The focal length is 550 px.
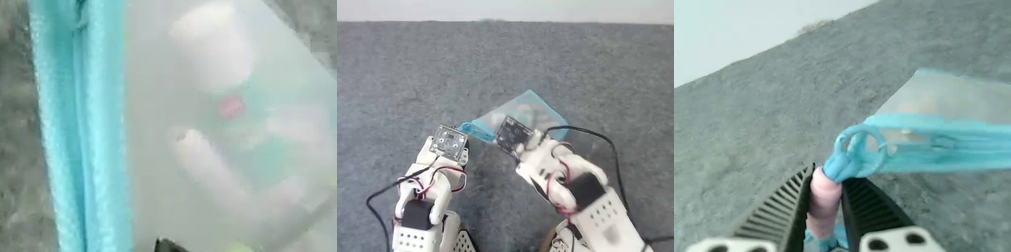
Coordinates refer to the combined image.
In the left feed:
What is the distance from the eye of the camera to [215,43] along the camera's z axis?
0.847ft

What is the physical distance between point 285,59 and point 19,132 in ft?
0.447

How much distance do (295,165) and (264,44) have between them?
0.063m

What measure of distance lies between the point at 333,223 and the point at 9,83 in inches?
6.60

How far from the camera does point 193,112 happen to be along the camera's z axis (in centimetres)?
23.9

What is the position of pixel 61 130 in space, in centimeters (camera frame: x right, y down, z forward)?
(-2.3, 0.1, 12.0)

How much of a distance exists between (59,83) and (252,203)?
0.142m

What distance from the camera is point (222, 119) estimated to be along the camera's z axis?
0.246 metres

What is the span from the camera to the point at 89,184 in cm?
11.6

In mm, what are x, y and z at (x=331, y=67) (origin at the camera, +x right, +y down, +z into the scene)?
(89, -32, 303)

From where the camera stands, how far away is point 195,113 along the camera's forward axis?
240mm

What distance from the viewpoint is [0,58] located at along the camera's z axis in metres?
0.249

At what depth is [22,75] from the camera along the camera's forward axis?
250 millimetres

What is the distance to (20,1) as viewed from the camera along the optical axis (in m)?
0.259

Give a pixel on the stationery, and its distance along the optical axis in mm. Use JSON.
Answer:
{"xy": [240, 157], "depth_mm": 245}
